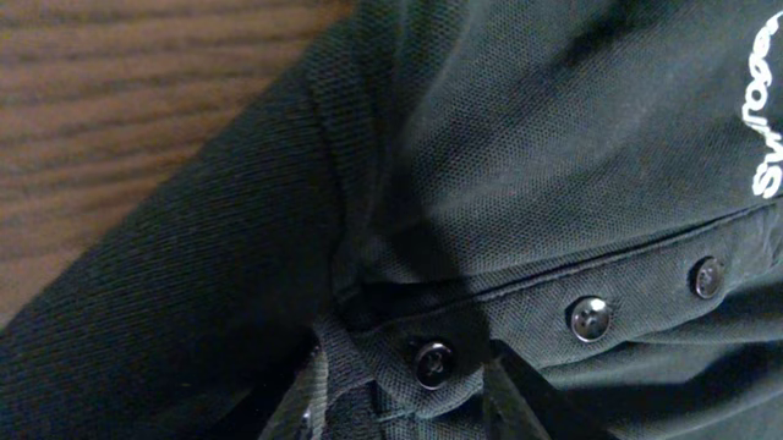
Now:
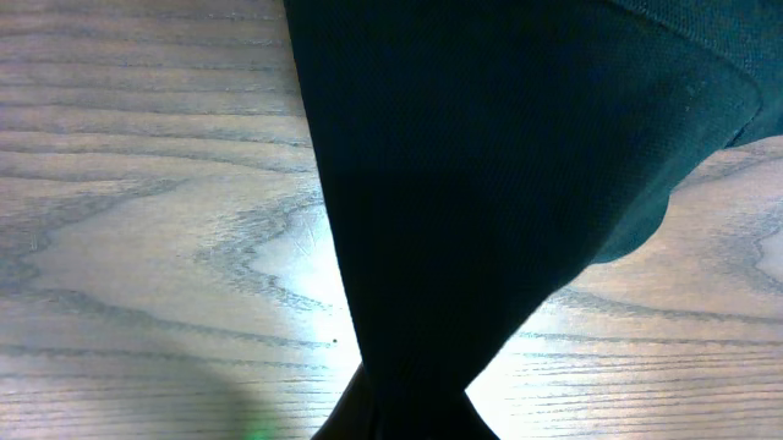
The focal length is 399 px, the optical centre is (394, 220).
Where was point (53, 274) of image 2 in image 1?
out of view
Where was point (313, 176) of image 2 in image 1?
out of view
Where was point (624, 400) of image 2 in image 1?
out of view
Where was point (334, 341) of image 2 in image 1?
out of view
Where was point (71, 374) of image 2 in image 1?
out of view
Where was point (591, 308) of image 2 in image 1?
out of view
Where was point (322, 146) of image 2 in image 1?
out of view
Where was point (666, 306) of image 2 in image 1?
out of view
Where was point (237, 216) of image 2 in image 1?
out of view
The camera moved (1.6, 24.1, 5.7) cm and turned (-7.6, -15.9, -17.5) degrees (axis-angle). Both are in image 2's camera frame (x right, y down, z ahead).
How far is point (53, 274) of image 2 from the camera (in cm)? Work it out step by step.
Same point in image 1: out of view, so can't triangulate
Depth by eye ≈ 15.5 cm
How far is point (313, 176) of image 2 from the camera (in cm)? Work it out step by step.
Same point in image 1: out of view, so can't triangulate
Depth by eye ≈ 14.3 cm
